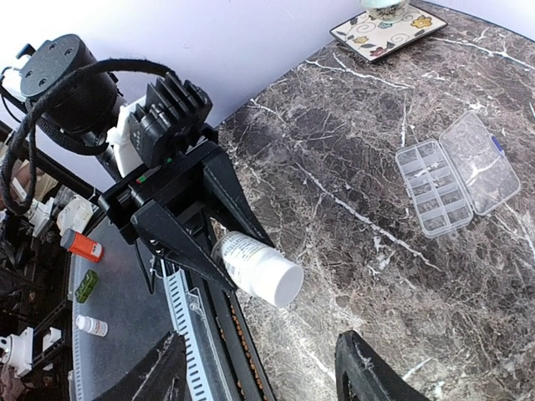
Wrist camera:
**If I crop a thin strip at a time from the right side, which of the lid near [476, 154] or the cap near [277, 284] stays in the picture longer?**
the cap

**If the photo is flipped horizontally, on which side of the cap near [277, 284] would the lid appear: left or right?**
left

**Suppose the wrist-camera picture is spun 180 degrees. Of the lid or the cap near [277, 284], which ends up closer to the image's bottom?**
the lid

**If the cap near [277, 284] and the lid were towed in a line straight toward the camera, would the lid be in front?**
no

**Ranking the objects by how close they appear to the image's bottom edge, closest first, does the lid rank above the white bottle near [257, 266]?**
no

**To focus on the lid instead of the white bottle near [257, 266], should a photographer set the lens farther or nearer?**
farther

